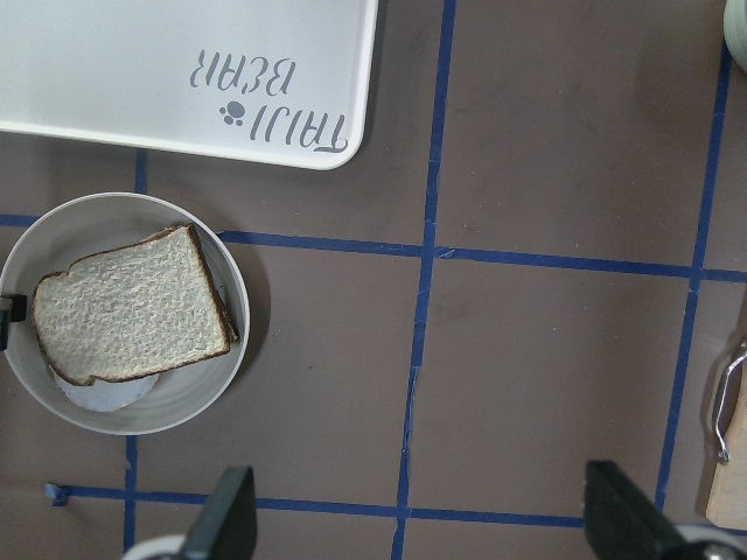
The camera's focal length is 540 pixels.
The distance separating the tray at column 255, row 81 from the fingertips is 37.6 cm.
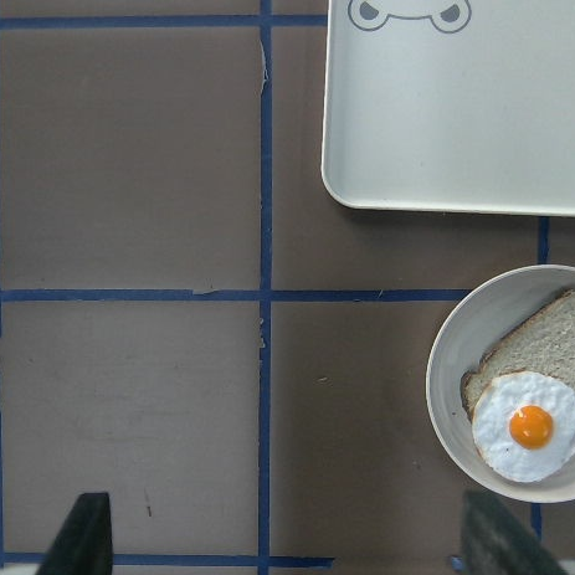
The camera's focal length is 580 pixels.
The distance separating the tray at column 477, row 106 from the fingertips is 44.7 cm.
